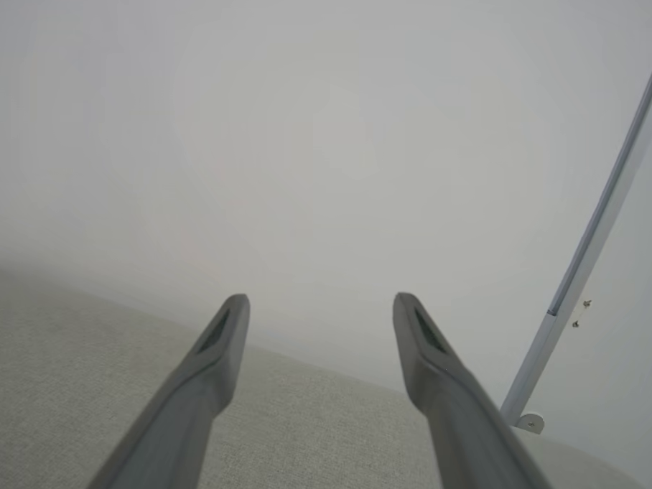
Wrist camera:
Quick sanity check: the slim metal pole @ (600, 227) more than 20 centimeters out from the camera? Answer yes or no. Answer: Yes.
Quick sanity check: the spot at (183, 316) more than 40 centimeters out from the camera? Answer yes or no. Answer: Yes.
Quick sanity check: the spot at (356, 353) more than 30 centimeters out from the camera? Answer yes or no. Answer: Yes.
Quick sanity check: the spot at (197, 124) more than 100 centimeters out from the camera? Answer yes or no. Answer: No.
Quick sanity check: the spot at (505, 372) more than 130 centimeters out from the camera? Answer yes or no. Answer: No.
